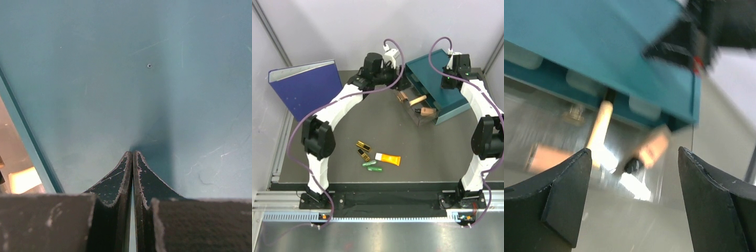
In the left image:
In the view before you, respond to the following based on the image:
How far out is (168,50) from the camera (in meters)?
0.14

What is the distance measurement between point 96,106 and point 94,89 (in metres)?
0.01

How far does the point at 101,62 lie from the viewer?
0.500ft

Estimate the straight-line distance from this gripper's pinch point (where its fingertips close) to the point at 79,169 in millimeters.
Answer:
44

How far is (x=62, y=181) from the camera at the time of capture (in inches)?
6.45

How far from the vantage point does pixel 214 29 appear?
0.454ft

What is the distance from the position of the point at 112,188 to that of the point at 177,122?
8.0cm

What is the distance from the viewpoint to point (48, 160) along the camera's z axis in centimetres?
16.5

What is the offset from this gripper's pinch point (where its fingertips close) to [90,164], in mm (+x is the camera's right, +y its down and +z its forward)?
(-32, 8, 9)

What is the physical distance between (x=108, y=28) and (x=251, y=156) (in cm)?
13.8

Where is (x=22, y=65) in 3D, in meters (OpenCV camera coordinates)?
(-0.080, -0.047, 0.164)

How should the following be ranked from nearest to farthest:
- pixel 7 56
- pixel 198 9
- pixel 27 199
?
pixel 27 199, pixel 198 9, pixel 7 56

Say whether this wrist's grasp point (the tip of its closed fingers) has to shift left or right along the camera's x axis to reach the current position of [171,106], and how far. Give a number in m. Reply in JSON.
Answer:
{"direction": "right", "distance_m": 0.027}

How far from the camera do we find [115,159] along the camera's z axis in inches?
6.09

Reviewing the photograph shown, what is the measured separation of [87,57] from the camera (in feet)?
0.51

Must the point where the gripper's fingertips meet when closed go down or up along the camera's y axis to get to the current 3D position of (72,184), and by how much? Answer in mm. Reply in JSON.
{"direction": "down", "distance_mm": 24}

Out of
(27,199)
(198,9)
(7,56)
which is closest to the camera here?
(27,199)

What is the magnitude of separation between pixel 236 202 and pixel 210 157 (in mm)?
120

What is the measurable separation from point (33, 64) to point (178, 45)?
0.362 feet

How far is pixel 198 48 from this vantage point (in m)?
0.14

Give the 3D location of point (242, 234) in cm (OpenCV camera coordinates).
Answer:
(1.7, 1.6, 2.9)

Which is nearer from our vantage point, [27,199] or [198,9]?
[27,199]

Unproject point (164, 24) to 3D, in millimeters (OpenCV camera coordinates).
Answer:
(27, -72, 144)

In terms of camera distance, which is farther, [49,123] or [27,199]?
[49,123]

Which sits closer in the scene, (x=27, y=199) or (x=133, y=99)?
(x=27, y=199)

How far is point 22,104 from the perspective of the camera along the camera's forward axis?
16.6 centimetres
